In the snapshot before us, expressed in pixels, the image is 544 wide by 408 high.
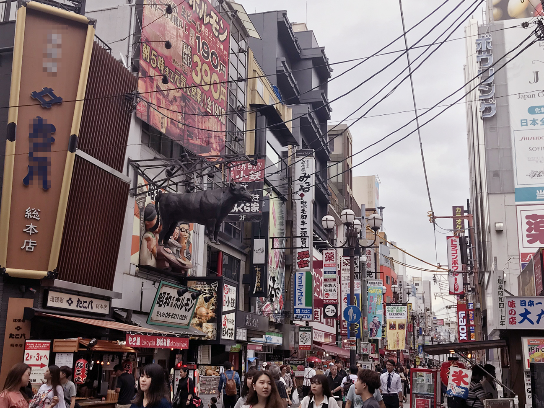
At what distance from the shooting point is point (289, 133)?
128ft

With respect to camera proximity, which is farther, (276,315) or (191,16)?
(276,315)

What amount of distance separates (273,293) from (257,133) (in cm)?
932

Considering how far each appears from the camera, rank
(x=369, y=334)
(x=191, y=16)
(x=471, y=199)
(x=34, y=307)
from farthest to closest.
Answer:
(x=471, y=199) → (x=369, y=334) → (x=191, y=16) → (x=34, y=307)

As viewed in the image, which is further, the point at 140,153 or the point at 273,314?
the point at 273,314

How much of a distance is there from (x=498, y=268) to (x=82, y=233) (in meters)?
25.0

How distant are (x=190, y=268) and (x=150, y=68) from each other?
7.79 metres

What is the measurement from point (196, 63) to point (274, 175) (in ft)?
42.4

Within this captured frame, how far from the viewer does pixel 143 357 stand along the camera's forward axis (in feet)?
67.7

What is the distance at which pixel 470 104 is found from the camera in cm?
5747

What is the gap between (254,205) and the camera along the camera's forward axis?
2611cm

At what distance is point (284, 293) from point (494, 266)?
12394mm

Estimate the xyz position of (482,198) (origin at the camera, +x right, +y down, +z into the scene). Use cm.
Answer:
(1550, -42, 4284)

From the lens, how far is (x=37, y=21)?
627 inches

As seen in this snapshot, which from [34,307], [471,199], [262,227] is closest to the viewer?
[34,307]

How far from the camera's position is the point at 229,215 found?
26145mm

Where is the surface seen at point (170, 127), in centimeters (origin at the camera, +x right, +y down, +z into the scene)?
(-373, -279, 2124)

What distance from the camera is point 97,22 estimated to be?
2106cm

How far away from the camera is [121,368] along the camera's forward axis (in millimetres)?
15884

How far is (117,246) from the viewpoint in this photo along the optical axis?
18.4m

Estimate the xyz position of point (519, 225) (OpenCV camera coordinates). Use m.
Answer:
(14.89, 1.32, 34.89)

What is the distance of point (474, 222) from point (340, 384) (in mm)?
48137

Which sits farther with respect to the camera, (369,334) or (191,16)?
(369,334)
